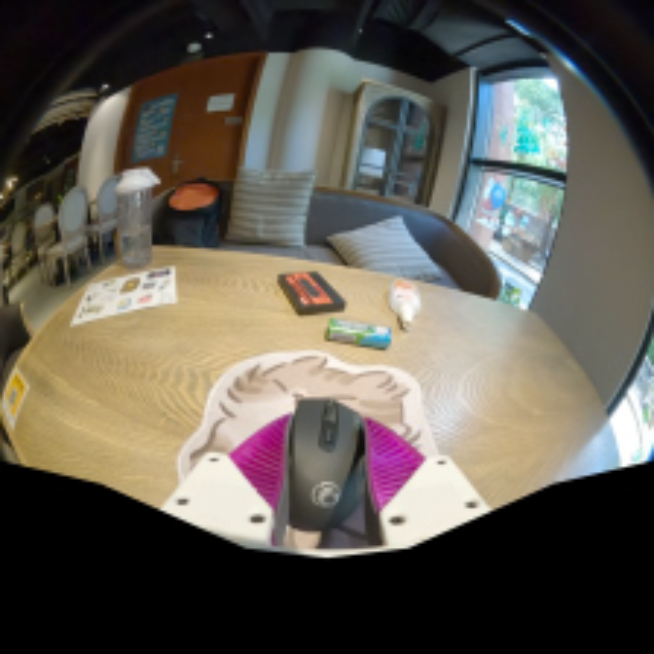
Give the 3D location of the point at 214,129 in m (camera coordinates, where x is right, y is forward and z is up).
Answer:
(-1.258, 1.971, 2.185)

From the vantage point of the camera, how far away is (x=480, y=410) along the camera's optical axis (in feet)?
0.876

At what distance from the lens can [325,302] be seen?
396 millimetres

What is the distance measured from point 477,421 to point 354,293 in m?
0.311

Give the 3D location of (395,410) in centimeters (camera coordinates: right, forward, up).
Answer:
(7.3, 25.6, -9.0)

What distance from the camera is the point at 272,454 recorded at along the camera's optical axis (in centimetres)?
10.7

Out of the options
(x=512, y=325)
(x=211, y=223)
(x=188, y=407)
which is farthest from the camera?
(x=211, y=223)

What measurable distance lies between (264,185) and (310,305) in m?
1.090

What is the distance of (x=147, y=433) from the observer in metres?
0.176

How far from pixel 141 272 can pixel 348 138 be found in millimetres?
2411

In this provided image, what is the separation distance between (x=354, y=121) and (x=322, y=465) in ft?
8.453

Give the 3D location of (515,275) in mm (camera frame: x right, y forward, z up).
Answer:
(1244, 1328, 332)

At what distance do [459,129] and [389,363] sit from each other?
7.744ft

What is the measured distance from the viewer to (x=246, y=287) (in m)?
0.425

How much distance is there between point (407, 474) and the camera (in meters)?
0.091

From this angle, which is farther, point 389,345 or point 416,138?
point 416,138

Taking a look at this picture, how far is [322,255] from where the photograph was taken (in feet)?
4.121

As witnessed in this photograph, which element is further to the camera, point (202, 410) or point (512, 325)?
point (512, 325)

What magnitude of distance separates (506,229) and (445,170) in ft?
2.844

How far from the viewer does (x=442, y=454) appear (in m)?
0.214

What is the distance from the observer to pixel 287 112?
6.072 ft

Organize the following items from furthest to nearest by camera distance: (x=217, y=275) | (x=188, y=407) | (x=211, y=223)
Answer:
1. (x=211, y=223)
2. (x=217, y=275)
3. (x=188, y=407)
